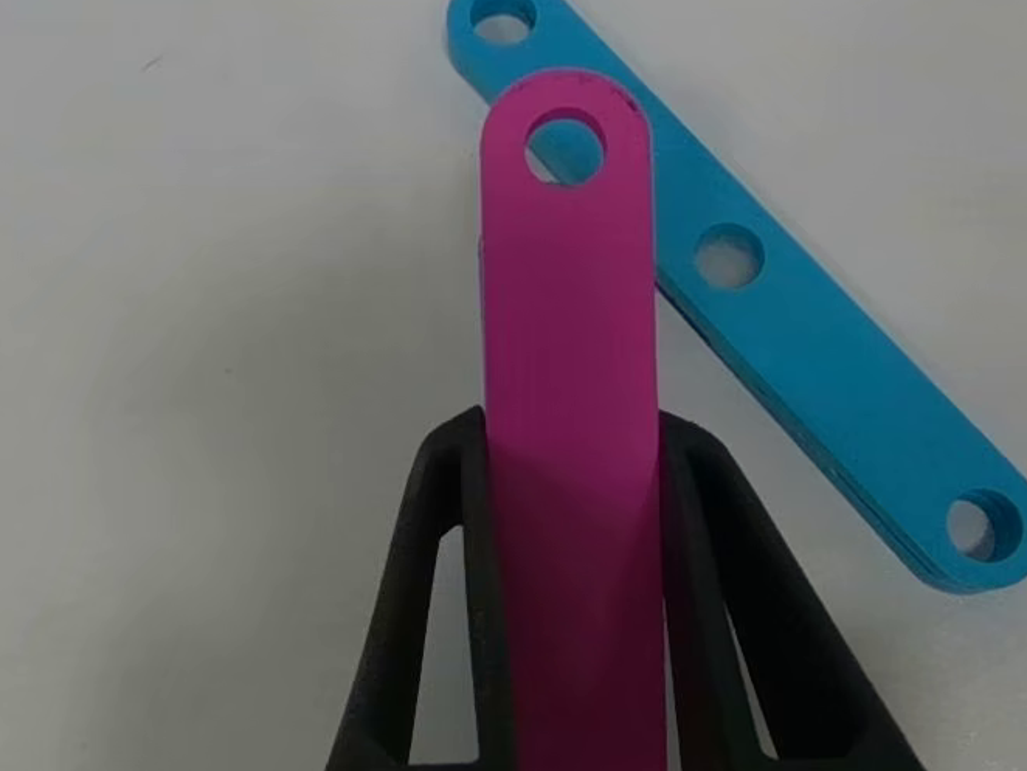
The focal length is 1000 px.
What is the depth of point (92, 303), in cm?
15.1
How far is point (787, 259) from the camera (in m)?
0.142
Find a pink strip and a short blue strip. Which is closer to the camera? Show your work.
Pink strip: at (570, 402), depth ≈ 11.5 cm
Short blue strip: at (835, 385), depth ≈ 13.8 cm
Compare the depths: 11.5 < 13.8
Answer: pink strip
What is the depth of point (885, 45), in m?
0.159
